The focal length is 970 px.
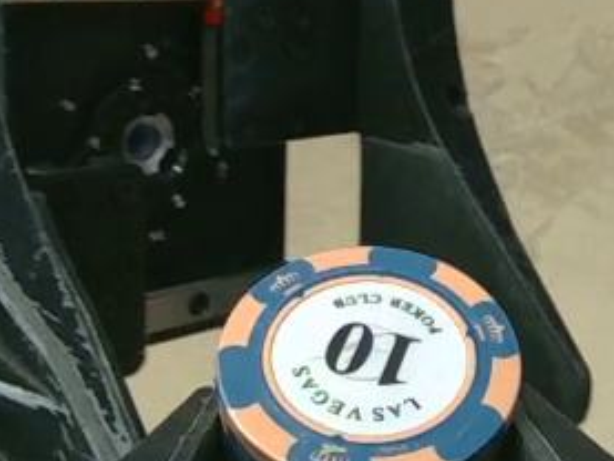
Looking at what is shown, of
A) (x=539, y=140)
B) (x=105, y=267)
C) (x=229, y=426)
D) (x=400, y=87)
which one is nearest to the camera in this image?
(x=229, y=426)

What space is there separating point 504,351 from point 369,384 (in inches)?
0.74

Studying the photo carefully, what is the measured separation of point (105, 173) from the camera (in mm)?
209

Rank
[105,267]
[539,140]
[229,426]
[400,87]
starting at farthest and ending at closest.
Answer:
[539,140] > [400,87] > [105,267] > [229,426]

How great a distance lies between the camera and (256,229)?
9.78 inches

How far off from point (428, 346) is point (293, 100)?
118 millimetres

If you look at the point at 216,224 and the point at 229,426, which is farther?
the point at 216,224

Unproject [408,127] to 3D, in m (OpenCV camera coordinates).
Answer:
(0.025, -0.025, 0.229)

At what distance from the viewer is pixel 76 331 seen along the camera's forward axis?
0.527 feet

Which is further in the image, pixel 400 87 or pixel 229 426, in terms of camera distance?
pixel 400 87

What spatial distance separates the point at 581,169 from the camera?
545mm

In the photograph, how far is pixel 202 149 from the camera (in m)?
0.234

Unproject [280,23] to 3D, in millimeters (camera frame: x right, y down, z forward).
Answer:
(-6, -49, 227)

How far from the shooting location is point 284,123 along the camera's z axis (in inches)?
9.19

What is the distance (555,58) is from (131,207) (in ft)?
1.474

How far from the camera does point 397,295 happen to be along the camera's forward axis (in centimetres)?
13.3

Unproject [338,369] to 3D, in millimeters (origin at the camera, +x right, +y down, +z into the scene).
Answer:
(4, 17, 124)

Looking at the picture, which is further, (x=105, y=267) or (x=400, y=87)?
(x=400, y=87)

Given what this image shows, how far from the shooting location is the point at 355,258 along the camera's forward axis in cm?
13.9

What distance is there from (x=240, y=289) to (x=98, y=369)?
0.093 m

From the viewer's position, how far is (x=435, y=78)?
23.0cm

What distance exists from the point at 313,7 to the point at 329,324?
0.399 ft

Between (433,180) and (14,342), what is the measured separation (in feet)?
0.328
